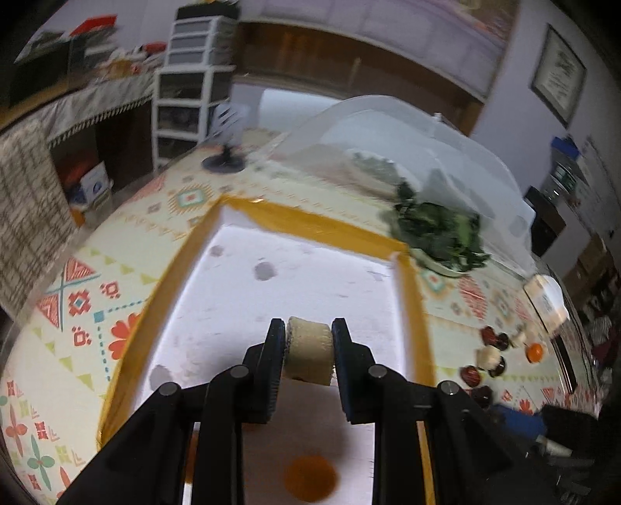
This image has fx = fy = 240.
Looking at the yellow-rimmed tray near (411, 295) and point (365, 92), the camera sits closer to the yellow-rimmed tray near (411, 295).
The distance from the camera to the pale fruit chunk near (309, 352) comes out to 10.6cm.
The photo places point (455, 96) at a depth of 98.4cm.
